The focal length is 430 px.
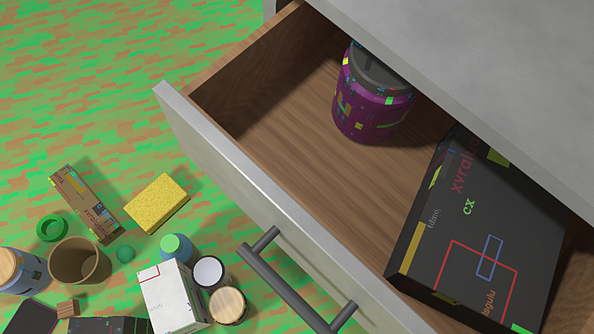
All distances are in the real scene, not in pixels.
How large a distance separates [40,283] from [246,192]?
24.66 inches

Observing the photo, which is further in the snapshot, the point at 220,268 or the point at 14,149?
the point at 14,149

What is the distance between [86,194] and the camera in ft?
2.66

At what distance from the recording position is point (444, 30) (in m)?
0.32

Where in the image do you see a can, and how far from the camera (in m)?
(210,274), 0.679 m

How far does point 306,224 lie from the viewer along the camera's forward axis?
11.05 inches

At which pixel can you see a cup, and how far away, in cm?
[78,262], 78.5 cm

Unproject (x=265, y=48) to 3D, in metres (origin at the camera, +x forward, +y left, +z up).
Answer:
(0.381, 0.028, 0.105)

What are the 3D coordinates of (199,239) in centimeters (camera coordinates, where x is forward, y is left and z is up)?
(83.1, 18.8, -14.0)

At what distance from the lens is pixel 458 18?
0.33 m

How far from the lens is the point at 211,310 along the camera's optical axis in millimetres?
668

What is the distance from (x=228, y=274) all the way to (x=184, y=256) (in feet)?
0.27

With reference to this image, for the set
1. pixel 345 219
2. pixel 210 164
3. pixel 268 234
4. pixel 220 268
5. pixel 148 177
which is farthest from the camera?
pixel 148 177

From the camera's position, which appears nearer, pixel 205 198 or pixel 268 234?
pixel 268 234

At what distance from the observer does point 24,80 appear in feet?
3.07

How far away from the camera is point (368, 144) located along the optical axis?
43.5 centimetres

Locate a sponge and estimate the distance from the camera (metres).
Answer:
(157, 203), 0.815 metres

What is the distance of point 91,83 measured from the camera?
0.94 metres

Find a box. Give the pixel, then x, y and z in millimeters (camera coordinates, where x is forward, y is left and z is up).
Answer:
(479,239), at (341, -145, -58)

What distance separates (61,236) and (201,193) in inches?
10.57

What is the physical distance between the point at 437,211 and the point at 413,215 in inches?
1.40
